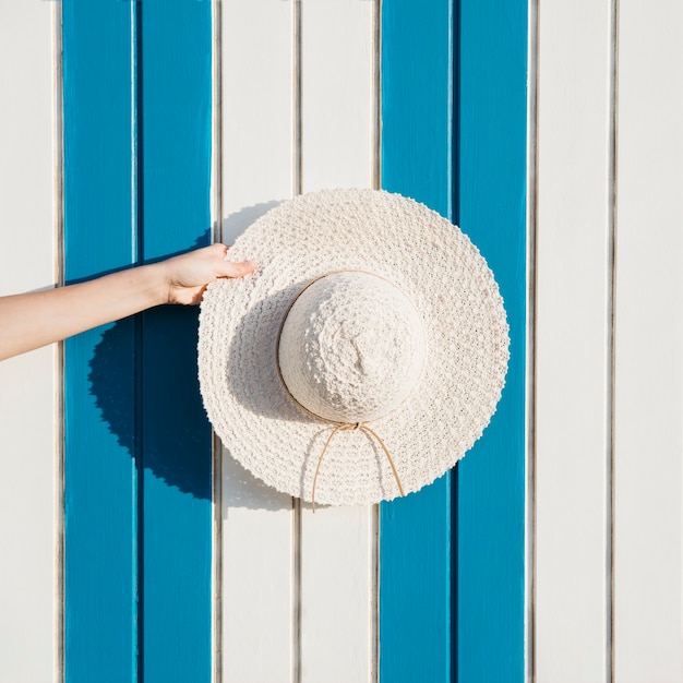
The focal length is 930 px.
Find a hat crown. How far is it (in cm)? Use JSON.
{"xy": [351, 347], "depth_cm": 117.6}
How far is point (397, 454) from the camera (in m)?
1.314
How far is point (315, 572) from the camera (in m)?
1.401
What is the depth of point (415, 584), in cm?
139.9
